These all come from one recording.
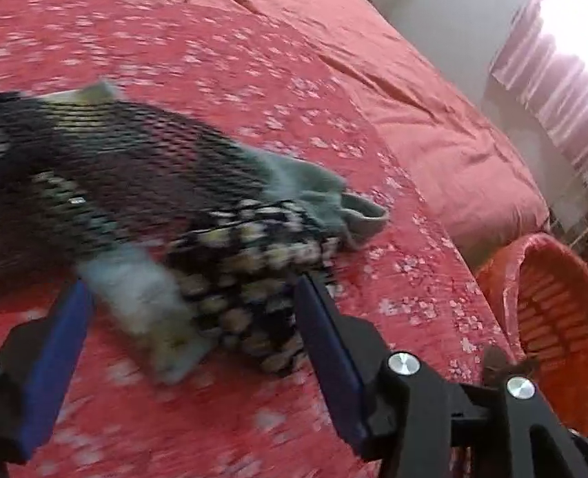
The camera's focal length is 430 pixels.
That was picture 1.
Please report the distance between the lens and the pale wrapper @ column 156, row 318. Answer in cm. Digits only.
15

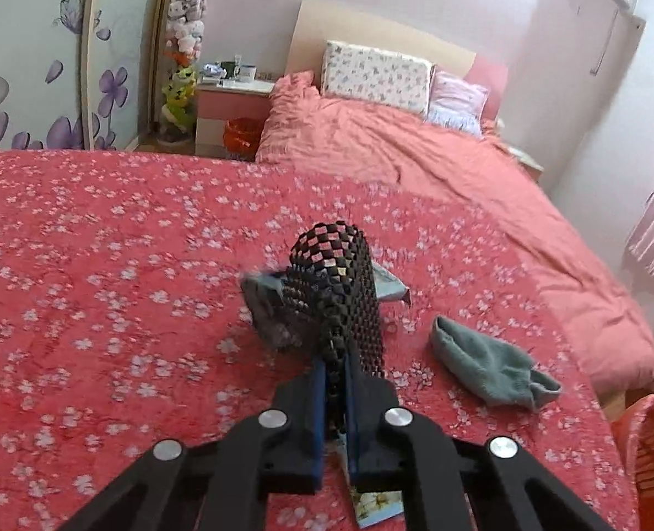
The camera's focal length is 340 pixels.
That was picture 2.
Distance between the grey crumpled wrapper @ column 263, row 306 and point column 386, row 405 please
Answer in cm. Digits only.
11

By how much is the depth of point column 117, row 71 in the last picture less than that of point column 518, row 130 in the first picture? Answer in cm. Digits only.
103

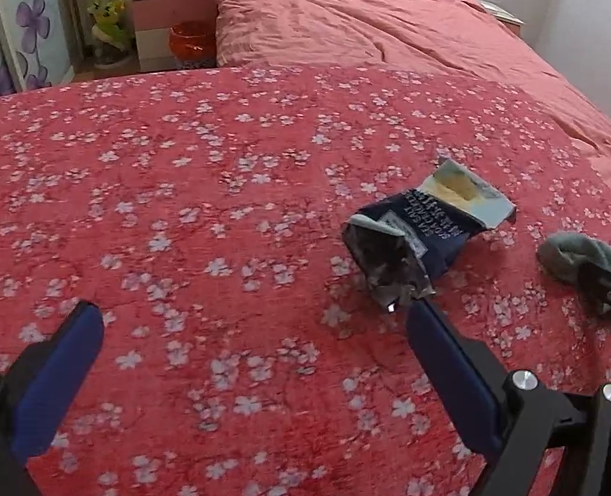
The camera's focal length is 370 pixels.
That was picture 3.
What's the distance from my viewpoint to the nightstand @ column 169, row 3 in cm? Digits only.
132

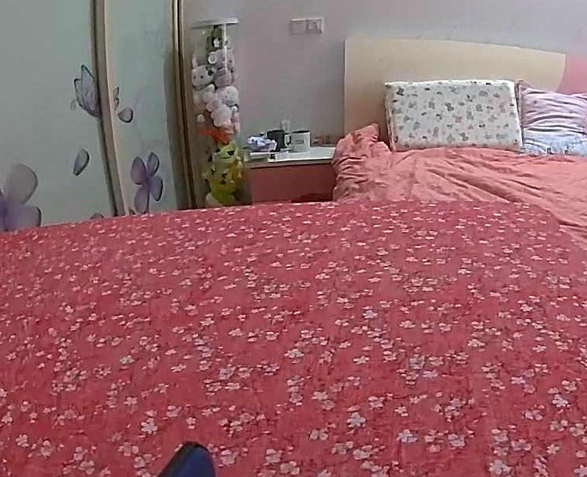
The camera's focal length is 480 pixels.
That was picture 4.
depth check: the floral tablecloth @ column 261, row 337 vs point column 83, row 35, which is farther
point column 83, row 35

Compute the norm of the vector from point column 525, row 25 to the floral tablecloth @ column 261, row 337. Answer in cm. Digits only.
241

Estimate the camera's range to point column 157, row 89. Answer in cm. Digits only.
209

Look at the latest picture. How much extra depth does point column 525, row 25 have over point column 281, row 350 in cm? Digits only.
173

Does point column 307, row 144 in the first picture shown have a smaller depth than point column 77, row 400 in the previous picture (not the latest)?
No

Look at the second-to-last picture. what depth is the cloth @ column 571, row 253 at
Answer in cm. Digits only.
19

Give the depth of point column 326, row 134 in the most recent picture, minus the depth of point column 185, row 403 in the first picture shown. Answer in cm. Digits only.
227

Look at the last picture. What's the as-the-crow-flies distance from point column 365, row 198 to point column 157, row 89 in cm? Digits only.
119

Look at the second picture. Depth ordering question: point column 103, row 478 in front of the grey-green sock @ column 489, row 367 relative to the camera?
Yes

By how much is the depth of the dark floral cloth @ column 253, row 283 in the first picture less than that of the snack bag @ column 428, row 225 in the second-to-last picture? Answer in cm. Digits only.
2

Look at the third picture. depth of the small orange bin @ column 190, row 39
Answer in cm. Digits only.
135

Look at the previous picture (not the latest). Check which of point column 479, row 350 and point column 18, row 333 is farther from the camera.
point column 18, row 333

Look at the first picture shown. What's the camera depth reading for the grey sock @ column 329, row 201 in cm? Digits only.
23

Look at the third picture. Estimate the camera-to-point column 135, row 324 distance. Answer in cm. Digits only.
15

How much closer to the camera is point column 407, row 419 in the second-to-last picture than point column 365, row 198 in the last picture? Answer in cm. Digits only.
140

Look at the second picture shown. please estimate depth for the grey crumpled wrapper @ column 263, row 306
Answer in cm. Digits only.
18

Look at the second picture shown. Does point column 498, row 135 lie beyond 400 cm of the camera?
No

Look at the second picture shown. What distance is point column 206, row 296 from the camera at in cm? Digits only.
22

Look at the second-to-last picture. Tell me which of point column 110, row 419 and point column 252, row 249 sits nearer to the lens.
point column 110, row 419

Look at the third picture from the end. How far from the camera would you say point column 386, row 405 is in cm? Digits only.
8

